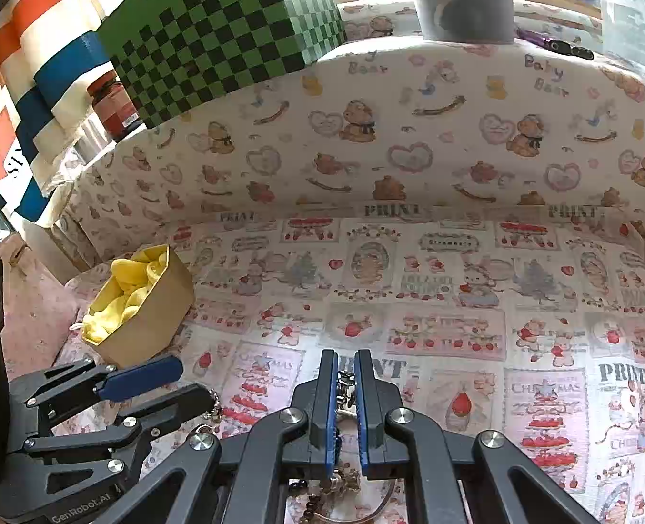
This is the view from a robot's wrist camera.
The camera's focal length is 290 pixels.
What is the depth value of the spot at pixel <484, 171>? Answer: 0.202 meters
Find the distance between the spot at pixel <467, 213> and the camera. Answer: 0.217 meters
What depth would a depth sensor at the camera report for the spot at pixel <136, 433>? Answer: 0.093 meters
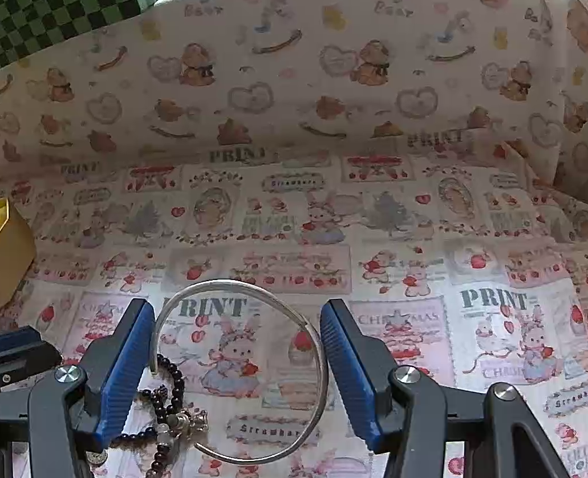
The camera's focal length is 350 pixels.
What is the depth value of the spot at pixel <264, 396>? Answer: 0.161 meters
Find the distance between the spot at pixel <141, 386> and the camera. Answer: 0.167 meters
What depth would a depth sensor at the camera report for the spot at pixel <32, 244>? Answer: 0.227 meters
